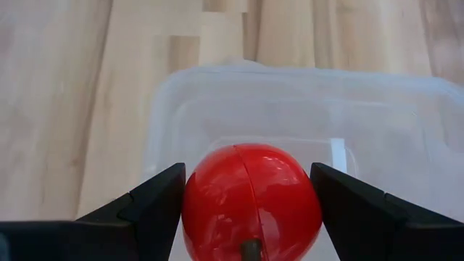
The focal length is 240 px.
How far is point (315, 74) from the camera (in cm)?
22.2
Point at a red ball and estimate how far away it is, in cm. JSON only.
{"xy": [249, 199], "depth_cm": 8.1}
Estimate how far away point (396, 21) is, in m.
0.24
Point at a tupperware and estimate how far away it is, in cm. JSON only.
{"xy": [304, 76], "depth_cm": 22.1}
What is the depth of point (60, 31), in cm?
23.5
